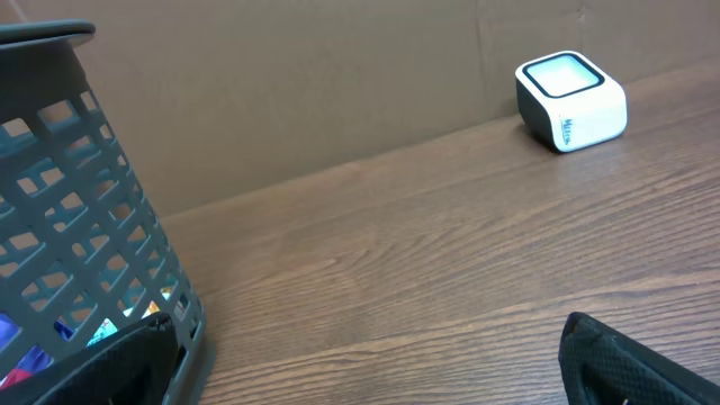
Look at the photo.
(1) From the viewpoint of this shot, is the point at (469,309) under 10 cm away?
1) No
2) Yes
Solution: 1
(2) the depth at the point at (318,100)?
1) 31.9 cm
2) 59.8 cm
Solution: 2
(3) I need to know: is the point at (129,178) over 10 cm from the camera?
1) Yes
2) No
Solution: 1
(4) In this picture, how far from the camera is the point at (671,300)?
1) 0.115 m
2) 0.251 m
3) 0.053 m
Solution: 2
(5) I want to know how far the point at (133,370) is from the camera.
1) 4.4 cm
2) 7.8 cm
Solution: 2
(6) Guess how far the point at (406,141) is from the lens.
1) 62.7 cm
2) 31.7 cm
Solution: 1
